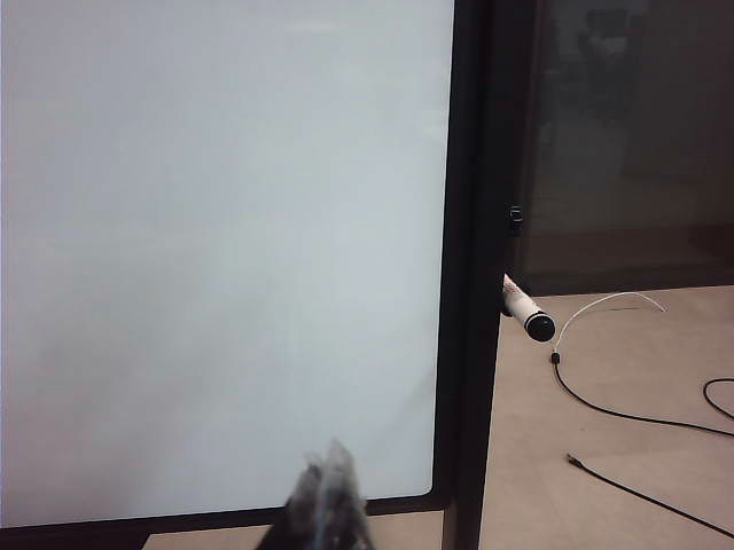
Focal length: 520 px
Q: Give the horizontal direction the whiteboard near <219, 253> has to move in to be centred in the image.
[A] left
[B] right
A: B
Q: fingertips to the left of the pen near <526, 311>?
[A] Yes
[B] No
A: A
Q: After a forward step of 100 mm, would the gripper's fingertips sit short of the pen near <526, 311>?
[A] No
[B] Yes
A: B
